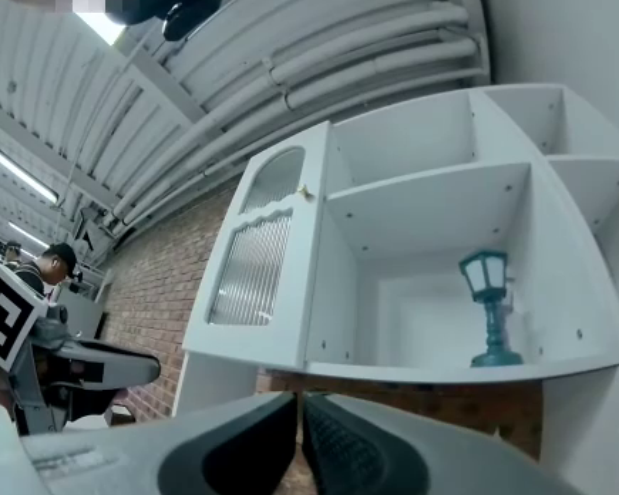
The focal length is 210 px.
distance camera to point (369, 249) ... 55.2 centimetres.
nearest to cam (point (316, 132)|point (131, 408)) ... Point (316, 132).
point (389, 340) range from camera ... 45.1 centimetres.
